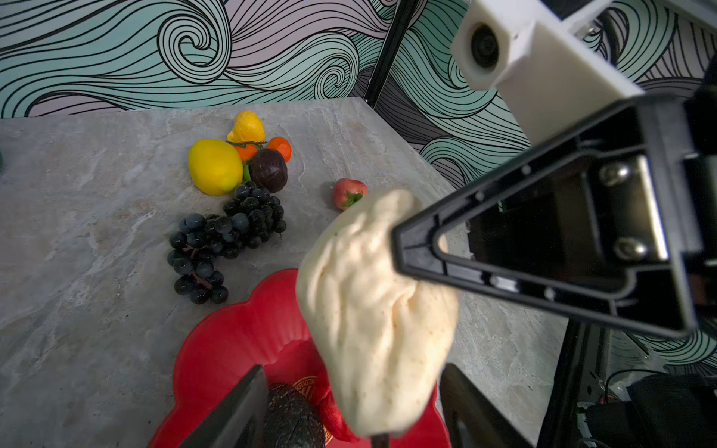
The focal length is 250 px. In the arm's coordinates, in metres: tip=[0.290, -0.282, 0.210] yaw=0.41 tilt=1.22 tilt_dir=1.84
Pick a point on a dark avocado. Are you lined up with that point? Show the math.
Dark avocado: at (292, 422)
Spot straight below the gripper: (354, 370)
Error right in the image ≈ 0.002 m
Error up in the image ≈ 0.000 m
Image right, in the arm's axes = (cos(yaw), sin(yaw)) = (cos(0.41), sin(0.41)) = (0.917, 0.399)
Image up, in the arm's axes = (-sin(yaw), cos(yaw)) = (-0.399, 0.917)
Move = error right × image right + error up × image up = 0.002 × (0.917, 0.399) + 0.000 × (-0.399, 0.917) = (0.002, 0.001) m
New position = tip + move = (0.290, -0.282) + (0.002, 0.001) = (0.292, -0.281) m
Distance to move = √(0.002² + 0.001²) = 0.002 m
Lined up (within 0.02 m)? 0.002 < 0.02, so yes
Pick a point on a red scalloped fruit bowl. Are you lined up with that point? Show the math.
Red scalloped fruit bowl: at (257, 332)
Spot straight below the gripper: (354, 370)
Error right in the image ≈ -0.041 m
Error up in the image ≈ 0.072 m
Image right, in the arm's axes = (cos(yaw), sin(yaw)) = (cos(0.41), sin(0.41)) = (0.917, 0.399)
Image up, in the arm's axes = (-sin(yaw), cos(yaw)) = (-0.399, 0.917)
Move = error right × image right + error up × image up = -0.041 × (0.917, 0.399) + 0.072 × (-0.399, 0.917) = (-0.066, 0.050) m
New position = tip + move = (0.290, -0.282) + (-0.066, 0.050) = (0.224, -0.232) m
Distance to move = √((-0.066)² + 0.050²) = 0.083 m
Lined up (within 0.02 m)? 0.083 ≥ 0.02, so no
